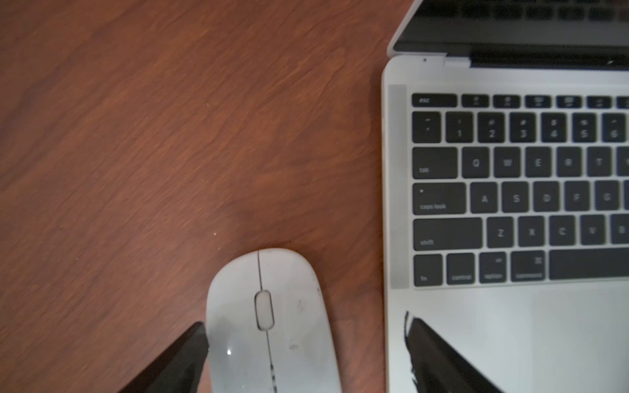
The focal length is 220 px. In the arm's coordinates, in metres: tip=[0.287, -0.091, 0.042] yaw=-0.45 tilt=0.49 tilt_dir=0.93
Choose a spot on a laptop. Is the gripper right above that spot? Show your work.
Laptop: pixel (505, 77)
Going straight down, the gripper lands at: (307, 314)
Gap right in the image ≈ 0.117 m
Gap up in the image ≈ 0.117 m
Image right, in the arm's axes = (cos(yaw), sin(yaw)) = (cos(-0.45), sin(-0.45)) = (0.900, -0.435)
Image up, in the arm's axes = (-sin(yaw), cos(yaw)) = (0.435, 0.900)
Move = gap right * image right + gap up * image up = 0.117 * (0.900, -0.435) + 0.117 * (0.435, 0.900) = (0.156, 0.054) m
New position = tip + move = (0.287, -0.091) + (0.156, 0.054) = (0.443, -0.037) m
Distance to move = sqrt(0.156^2 + 0.054^2) = 0.165 m
Lined up (within 0.02 m)? 0.165 >= 0.02, so no
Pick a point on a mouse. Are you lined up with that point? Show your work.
Mouse: pixel (272, 352)
Going straight down, the gripper lands at: (307, 314)
Gap right in the image ≈ -0.017 m
Gap up in the image ≈ -0.014 m
Image right, in the arm's axes = (cos(yaw), sin(yaw)) = (cos(-0.45), sin(-0.45)) = (0.900, -0.435)
Image up, in the arm's axes = (-sin(yaw), cos(yaw)) = (0.435, 0.900)
Move = gap right * image right + gap up * image up = -0.017 * (0.900, -0.435) + (-0.014) * (0.435, 0.900) = (-0.021, -0.005) m
New position = tip + move = (0.287, -0.091) + (-0.021, -0.005) = (0.266, -0.096) m
Distance to move = sqrt((-0.021)^2 + (-0.005)^2) = 0.022 m
Lined up (within 0.02 m)? 0.022 >= 0.02, so no
